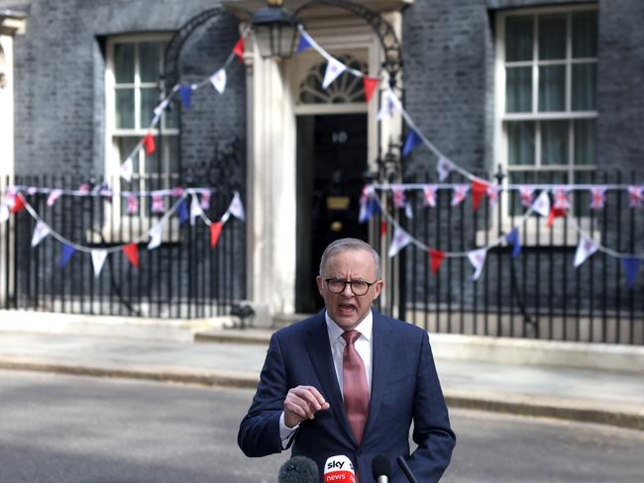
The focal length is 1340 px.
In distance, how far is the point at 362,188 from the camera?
15773 millimetres

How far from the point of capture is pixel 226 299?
16.1 meters

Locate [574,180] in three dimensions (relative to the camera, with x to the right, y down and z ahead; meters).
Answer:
(2.71, -0.66, 14.45)

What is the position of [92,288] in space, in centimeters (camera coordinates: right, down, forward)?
(-280, 57, 1638)

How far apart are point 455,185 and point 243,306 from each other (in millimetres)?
3213

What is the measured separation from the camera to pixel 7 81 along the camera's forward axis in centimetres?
1745

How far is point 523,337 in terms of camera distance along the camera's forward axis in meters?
14.1

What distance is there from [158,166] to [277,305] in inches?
101

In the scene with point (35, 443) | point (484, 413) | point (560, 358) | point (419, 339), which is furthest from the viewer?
point (560, 358)

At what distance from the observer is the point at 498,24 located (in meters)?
14.7

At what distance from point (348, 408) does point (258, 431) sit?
285mm

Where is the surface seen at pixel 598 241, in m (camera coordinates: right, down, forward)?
(2.89, -0.01, 14.02)

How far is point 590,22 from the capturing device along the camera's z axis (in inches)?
564

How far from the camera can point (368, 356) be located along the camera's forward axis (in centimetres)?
413

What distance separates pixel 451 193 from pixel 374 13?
220 centimetres

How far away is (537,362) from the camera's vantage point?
13.0 meters

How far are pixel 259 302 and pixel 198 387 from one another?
351 centimetres

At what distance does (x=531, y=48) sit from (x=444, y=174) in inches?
69.1

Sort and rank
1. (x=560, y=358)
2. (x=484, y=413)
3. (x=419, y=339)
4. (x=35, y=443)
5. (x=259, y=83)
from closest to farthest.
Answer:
(x=419, y=339)
(x=35, y=443)
(x=484, y=413)
(x=560, y=358)
(x=259, y=83)

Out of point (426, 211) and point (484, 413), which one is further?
point (426, 211)

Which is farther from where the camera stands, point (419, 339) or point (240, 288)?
point (240, 288)

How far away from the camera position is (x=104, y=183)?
1642 centimetres

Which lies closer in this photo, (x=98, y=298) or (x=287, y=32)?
(x=287, y=32)
